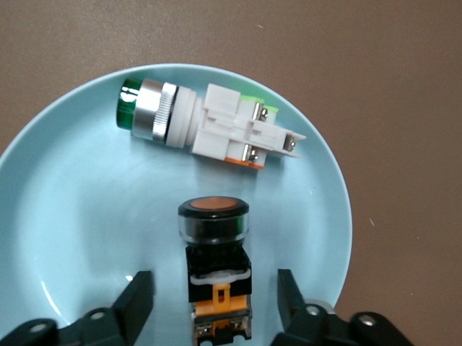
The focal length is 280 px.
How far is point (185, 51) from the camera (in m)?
0.148
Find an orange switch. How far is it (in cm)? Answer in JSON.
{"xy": [214, 269], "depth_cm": 12.5}
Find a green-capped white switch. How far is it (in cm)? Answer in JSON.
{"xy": [206, 123], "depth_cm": 11.9}
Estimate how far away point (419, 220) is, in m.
0.192
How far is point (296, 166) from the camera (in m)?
0.162
